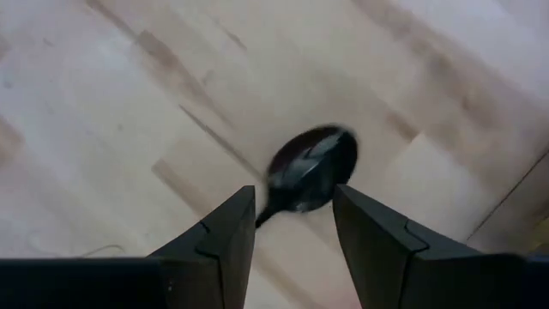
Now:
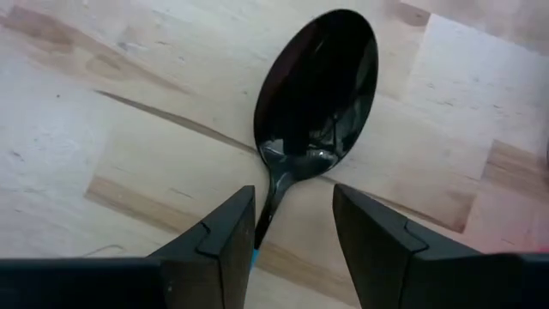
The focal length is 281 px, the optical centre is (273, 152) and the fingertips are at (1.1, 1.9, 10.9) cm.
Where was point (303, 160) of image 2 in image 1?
[294, 188]
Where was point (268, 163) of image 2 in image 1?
[270, 188]
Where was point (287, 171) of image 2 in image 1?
[282, 194]
